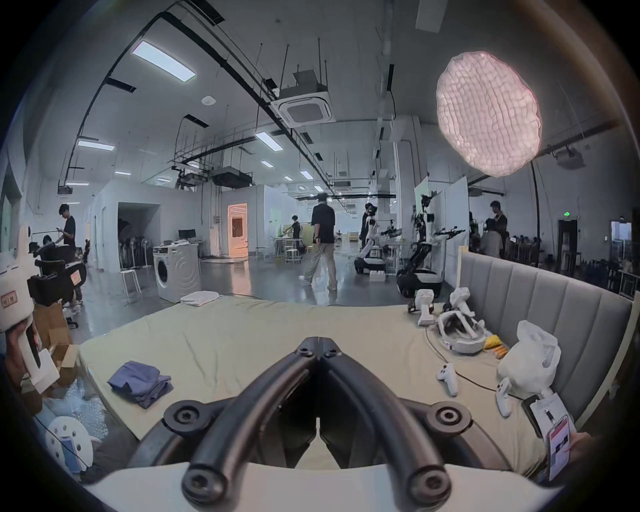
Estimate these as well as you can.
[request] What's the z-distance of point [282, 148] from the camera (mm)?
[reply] The estimated depth of point [282, 148] from the camera is 4683 millimetres.
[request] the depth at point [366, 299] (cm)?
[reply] In camera coordinates, point [366, 299] has a depth of 265.1 centimetres.
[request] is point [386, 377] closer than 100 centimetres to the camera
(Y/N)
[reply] Y
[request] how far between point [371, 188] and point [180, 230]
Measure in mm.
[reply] Straight-line distance, point [371, 188] to point [180, 230]: 7703 millimetres.
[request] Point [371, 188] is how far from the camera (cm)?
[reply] The camera sees point [371, 188] at a depth of 721.6 centimetres.
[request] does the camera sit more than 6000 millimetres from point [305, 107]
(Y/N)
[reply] N
